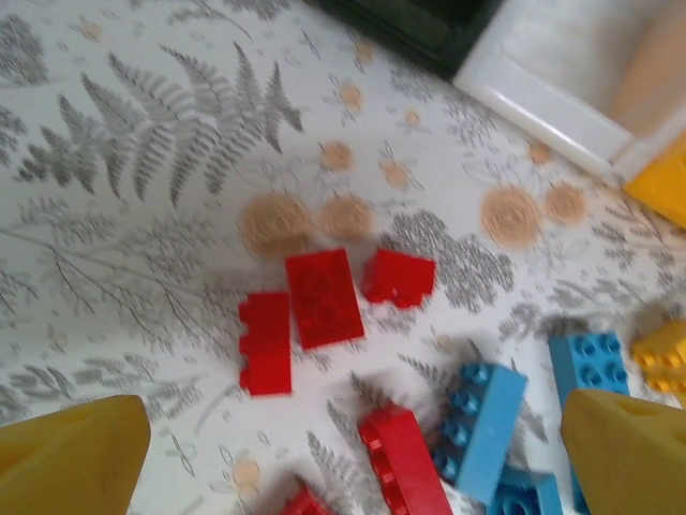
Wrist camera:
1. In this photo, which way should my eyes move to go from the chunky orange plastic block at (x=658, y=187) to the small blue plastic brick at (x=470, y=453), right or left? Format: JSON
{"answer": "left"}
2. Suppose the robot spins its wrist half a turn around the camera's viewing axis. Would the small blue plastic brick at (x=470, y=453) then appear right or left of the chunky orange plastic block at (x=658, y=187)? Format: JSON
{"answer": "right"}
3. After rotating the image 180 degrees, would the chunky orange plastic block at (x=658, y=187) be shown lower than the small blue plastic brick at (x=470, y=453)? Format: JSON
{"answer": "yes"}
